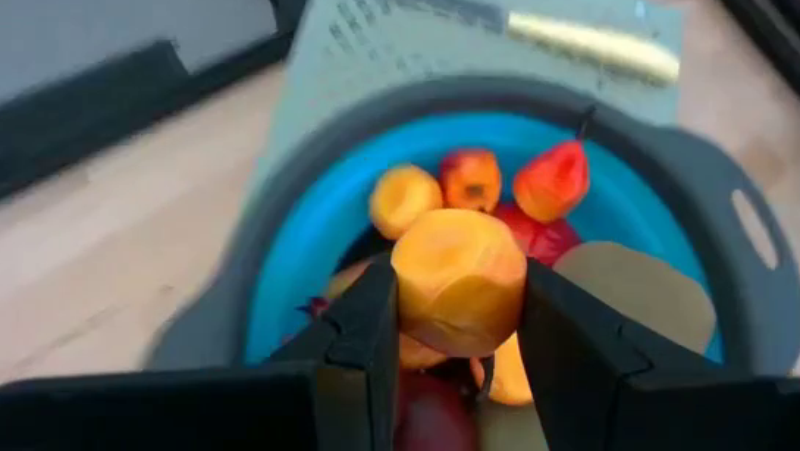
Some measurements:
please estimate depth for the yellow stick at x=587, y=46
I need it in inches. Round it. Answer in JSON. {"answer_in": 11}
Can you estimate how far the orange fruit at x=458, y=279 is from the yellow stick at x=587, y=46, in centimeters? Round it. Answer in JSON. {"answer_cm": 24}
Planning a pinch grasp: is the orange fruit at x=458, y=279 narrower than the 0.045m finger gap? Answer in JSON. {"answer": true}
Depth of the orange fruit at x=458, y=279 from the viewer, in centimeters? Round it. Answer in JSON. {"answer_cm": 9}
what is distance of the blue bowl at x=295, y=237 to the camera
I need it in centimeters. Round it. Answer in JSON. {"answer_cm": 18}
